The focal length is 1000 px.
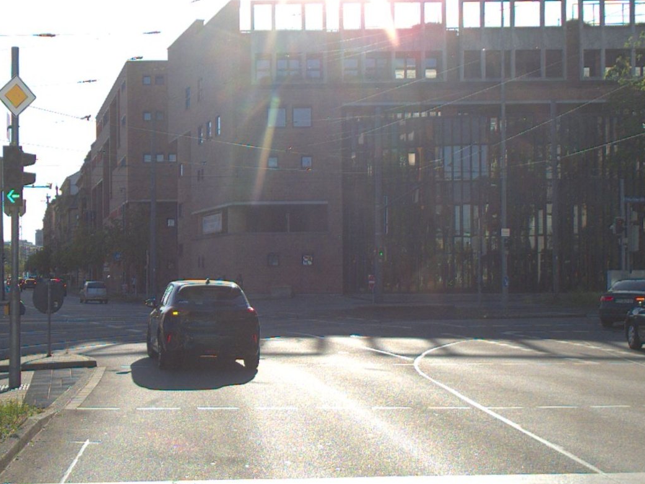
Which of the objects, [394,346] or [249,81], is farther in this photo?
[249,81]

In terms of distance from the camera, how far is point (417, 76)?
73.1 meters

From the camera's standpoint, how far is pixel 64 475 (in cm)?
740

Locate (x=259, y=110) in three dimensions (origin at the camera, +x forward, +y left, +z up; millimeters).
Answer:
(70861, 4431, 8871)

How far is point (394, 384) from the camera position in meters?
14.3

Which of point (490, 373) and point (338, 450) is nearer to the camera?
point (338, 450)

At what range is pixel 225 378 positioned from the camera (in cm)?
1508

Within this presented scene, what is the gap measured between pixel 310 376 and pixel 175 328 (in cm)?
241

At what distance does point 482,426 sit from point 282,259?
60356mm

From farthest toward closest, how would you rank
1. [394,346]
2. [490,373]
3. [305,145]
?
[305,145], [394,346], [490,373]

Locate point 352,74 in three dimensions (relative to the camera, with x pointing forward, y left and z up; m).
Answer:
(71.73, -2.11, 11.31)

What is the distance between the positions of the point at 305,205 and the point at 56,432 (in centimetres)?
6461

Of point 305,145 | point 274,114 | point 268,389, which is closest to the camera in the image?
point 268,389

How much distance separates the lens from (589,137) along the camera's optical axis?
6979 cm

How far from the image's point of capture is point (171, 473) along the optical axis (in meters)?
7.68

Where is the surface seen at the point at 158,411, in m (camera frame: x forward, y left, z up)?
(10.90, 1.81, -1.78)

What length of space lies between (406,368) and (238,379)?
3565 millimetres

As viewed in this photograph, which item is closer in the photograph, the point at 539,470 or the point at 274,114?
the point at 539,470

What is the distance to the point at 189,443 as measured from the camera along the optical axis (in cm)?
892

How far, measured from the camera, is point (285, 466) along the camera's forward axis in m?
8.09

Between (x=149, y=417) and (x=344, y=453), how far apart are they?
106 inches

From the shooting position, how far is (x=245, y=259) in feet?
231

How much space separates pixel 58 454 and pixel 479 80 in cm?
6653
